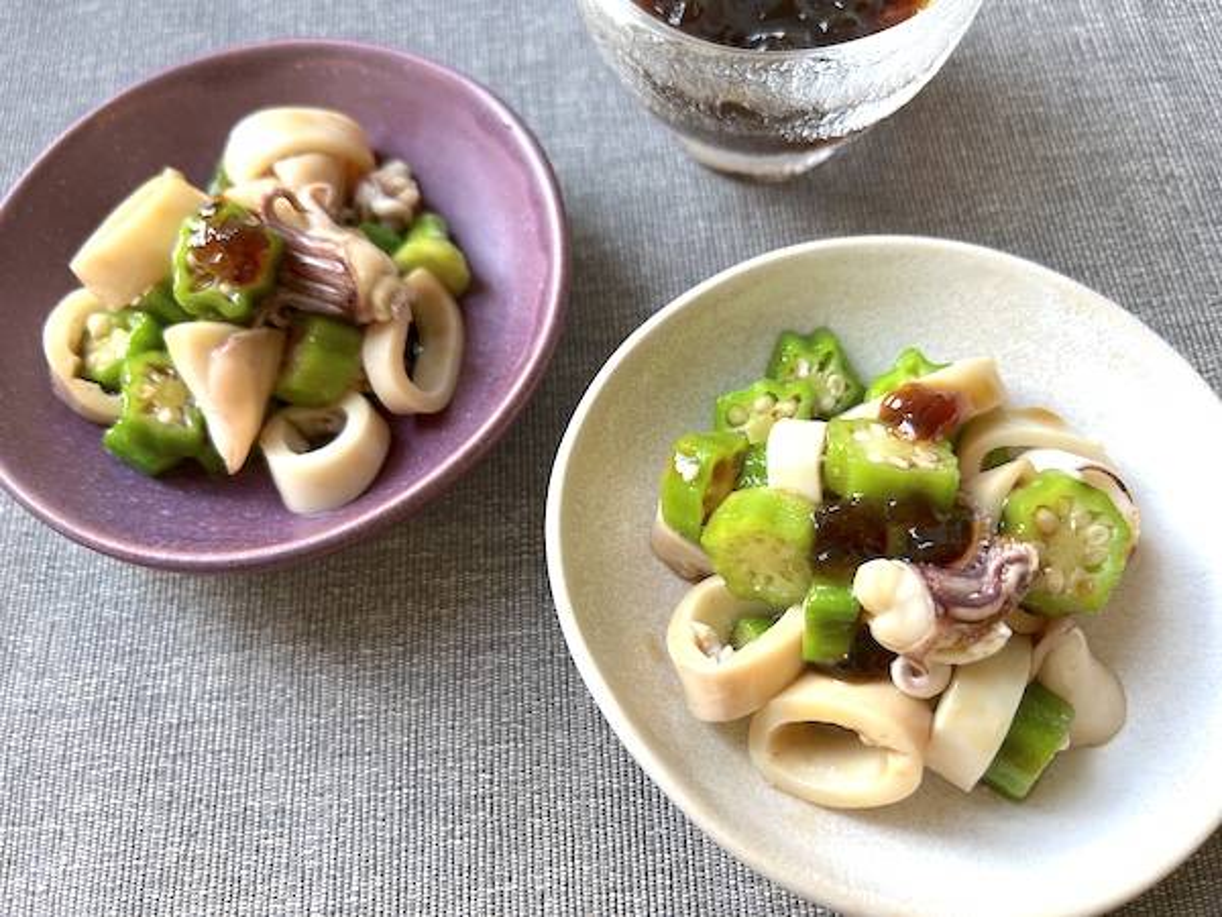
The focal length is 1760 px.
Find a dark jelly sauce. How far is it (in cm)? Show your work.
Pixel: (891, 532)
Endpoints: (815, 536), (976, 530)
Span in the image = √((976 - 815)² + (536 - 530)²) = 161 px
Real span ≈ 2.9 cm
Distance = focal length × real span / span in the image = 1760 × 2.9 / 161 = 31.7 cm
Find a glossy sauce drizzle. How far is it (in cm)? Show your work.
Pixel: (919, 412)
Endpoints: (878, 410), (960, 414)
Span in the image = √((960 - 878)² + (414 - 410)²) = 82 px
Real span ≈ 1.5 cm
Distance = focal length × real span / span in the image = 1760 × 1.5 / 82 = 32.2 cm
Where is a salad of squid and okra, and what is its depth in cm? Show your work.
Pixel: (893, 577)
Endpoints: (677, 443), (1121, 720)
Span in the image = √((1121 - 677)² + (720 - 443)²) = 523 px
Real span ≈ 9.5 cm
Distance = focal length × real span / span in the image = 1760 × 9.5 / 523 = 32.0 cm
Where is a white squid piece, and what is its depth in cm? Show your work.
Pixel: (842, 742)
Endpoints: (750, 736), (925, 746)
Span in the image = √((925 - 750)² + (746 - 736)²) = 175 px
Real span ≈ 3.1 cm
Distance = focal length × real span / span in the image = 1760 × 3.1 / 175 = 31.2 cm
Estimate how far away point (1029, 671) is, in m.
0.315
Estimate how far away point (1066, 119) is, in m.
0.419
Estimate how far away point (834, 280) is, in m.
0.359
